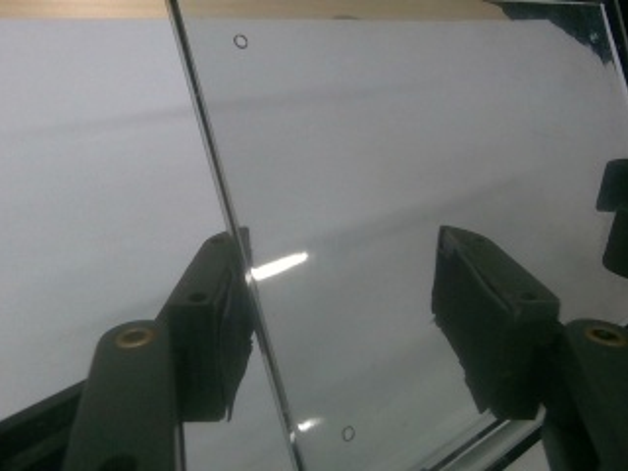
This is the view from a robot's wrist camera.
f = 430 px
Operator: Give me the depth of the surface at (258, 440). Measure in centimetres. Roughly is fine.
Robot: The surface at (258, 440) sits about 14 cm away.
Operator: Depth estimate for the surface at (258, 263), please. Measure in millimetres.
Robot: Roughly 176 mm.
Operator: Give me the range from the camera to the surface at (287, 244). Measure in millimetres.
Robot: Around 186 mm.
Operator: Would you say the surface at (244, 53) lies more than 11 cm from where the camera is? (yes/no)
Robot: Yes.
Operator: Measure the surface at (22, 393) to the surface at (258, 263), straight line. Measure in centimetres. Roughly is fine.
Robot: Estimated: 9 cm.
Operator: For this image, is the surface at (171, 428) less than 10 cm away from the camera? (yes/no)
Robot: Yes.
